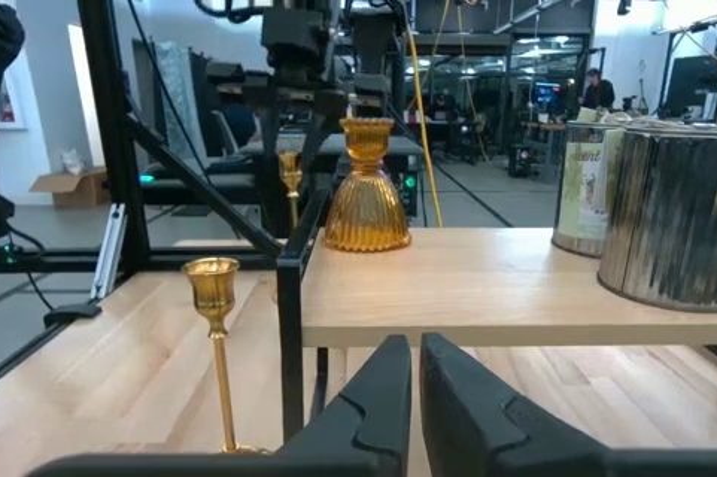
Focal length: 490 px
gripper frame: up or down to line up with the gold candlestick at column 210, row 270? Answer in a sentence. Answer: Go down.
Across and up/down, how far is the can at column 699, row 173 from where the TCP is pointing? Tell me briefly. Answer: About 151 mm right and 18 mm up.
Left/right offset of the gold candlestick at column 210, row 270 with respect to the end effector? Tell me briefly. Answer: Just about 103 mm left.
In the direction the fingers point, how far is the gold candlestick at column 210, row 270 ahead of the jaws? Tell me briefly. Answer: 164 mm along the approach axis.
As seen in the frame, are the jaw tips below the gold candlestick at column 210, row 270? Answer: Yes.
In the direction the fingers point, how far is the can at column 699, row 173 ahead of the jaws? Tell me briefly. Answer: Looks like 142 mm.
